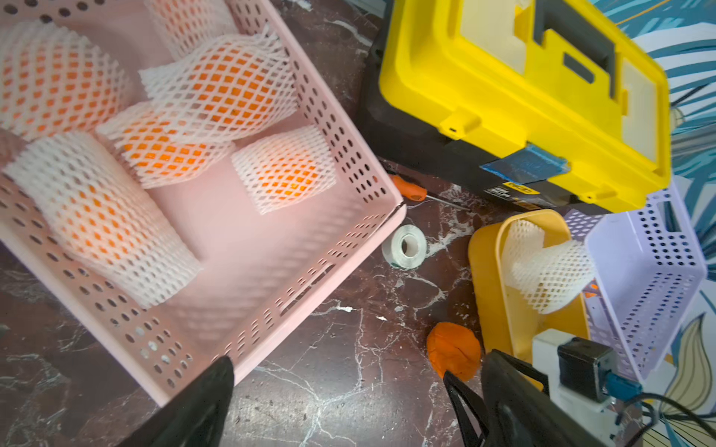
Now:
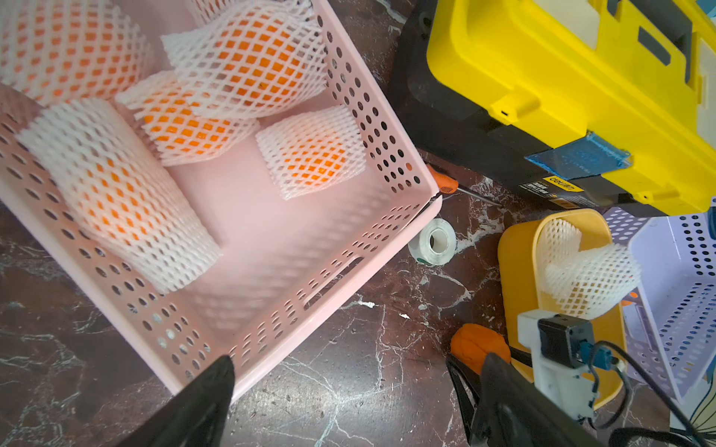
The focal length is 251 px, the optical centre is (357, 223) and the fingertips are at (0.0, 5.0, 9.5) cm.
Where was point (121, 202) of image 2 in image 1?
[103, 225]
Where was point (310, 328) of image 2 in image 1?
[285, 332]
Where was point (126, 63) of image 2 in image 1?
[106, 97]
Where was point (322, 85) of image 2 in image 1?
[293, 107]
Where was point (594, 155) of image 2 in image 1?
[537, 163]
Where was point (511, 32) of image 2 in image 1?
[447, 63]
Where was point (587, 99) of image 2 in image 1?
[522, 116]
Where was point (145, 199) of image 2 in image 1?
[126, 220]
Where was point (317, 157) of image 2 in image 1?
[289, 174]
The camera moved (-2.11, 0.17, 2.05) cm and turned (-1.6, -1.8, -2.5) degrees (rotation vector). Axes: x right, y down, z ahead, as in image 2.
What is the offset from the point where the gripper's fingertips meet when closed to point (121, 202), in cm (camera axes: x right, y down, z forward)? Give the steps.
Match in image 1: (103, 225)
Lens distortion: small
Corrected for the turn = (103, 225) rotated by (1.6, 1.8, 2.5) degrees = (119, 207)
Shift in y = 207 - 202 = 5 px, too small to triangulate
Estimated depth ≈ 17.2 cm
Right of the camera = (x - centre x) · depth / focal length = (121 - 357) · 17.2 / 251 = -16.2 cm
Down from the camera = (y - centre y) · depth / focal length = (202 - 223) · 17.2 / 251 = -1.4 cm
Offset = (right, down, depth) - fingertips = (-16.2, -1.4, 17.2) - (0.0, 5.0, 9.5) = (-16.2, -6.4, 7.7) cm
Between the fingers? no
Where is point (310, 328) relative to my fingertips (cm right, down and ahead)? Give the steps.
Match in image 1: (285, 332)
Lens distortion: small
Corrected for the turn = (285, 332) rotated by (1.6, 1.8, 2.5) degrees = (290, 320)
Shift in x = 290 - 310 = -20 px
Pixels from centre = 290 - 357 = -67 px
Depth = (focal length · move right - pixels from centre · move ahead) / shift = (251 · (-2.11) - (-67) · 2.05) / (-20) = (-529.61 - (-137.35)) / (-20) = -392.26 / (-20) = 19.6 cm
Right of the camera ≈ -3.6 cm
Down from the camera ≈ 7.7 cm
Offset = (right, down, depth) - fingertips = (-3.6, 7.7, 19.6) - (0.0, 5.0, 9.5) = (-3.6, 2.7, 10.1) cm
Between the fingers? no
